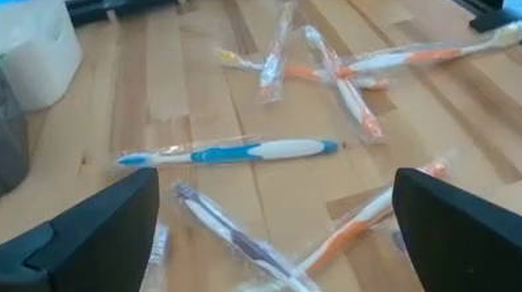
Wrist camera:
Is the blue-handled toothbrush at (x=230, y=151) leftward or rightward of the gripper?
The answer is left.
